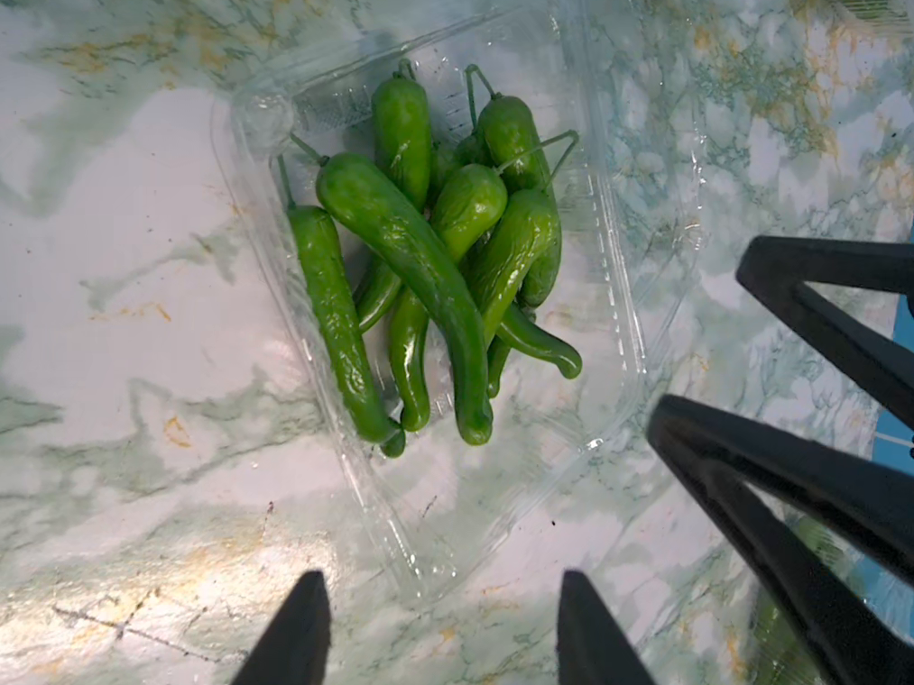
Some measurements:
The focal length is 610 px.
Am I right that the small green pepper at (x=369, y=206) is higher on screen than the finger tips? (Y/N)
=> Y.
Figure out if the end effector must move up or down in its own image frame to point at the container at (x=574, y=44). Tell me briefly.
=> Up, toward the container at (x=574, y=44).
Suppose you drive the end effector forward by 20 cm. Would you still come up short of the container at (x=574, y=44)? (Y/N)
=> Y
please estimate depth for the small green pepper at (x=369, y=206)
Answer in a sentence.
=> That's 20 cm.
